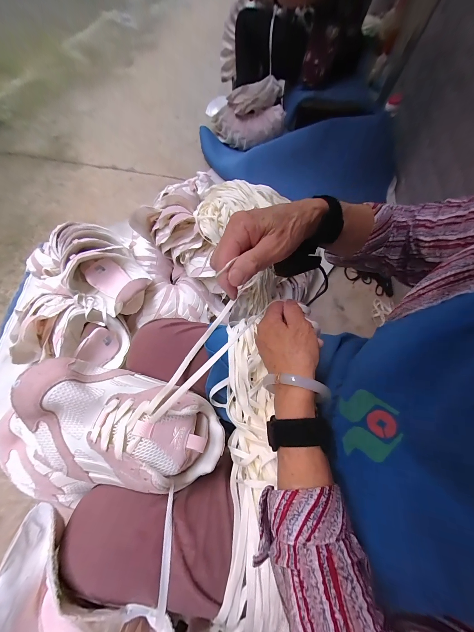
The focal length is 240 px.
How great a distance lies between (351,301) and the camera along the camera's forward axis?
929 millimetres

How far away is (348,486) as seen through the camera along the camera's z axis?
245 mm

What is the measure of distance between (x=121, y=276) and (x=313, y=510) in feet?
2.287

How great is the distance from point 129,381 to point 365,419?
27.1cm

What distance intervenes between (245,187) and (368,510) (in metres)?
0.651

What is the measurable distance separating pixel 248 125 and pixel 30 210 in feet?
3.753

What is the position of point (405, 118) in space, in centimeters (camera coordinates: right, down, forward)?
(75.1, -87.9, 107.8)

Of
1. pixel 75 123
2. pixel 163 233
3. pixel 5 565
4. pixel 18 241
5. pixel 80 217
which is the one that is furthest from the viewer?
pixel 75 123

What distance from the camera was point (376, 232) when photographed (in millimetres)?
300

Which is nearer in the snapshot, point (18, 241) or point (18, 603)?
point (18, 603)

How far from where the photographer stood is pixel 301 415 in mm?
211

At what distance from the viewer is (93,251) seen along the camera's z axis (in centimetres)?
64.2

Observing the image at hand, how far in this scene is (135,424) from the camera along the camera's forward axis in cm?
26.9

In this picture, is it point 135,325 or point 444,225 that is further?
point 135,325

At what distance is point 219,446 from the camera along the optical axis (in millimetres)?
328

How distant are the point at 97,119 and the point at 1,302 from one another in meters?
1.216

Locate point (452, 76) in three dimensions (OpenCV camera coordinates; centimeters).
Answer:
(76.0, -84.7, 85.4)

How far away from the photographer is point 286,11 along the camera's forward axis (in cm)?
107.2

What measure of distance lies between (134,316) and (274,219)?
60.3cm

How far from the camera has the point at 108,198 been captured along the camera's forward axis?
115.7 cm

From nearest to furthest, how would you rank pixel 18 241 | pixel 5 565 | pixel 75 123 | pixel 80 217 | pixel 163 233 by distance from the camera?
1. pixel 5 565
2. pixel 163 233
3. pixel 18 241
4. pixel 80 217
5. pixel 75 123

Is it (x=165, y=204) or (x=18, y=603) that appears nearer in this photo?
(x=18, y=603)

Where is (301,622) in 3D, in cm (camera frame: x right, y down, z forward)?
(4.2, 20.1, 15.9)
